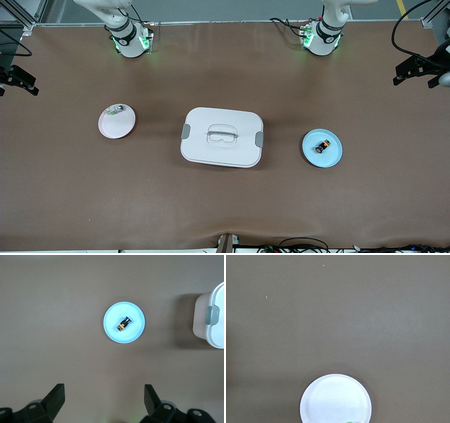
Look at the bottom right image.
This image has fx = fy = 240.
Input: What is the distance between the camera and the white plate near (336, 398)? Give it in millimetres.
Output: 621 millimetres
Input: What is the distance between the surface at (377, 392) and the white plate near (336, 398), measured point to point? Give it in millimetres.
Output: 110 millimetres
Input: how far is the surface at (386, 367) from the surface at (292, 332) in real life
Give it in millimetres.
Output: 261 millimetres
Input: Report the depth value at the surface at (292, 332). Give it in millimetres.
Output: 637 millimetres
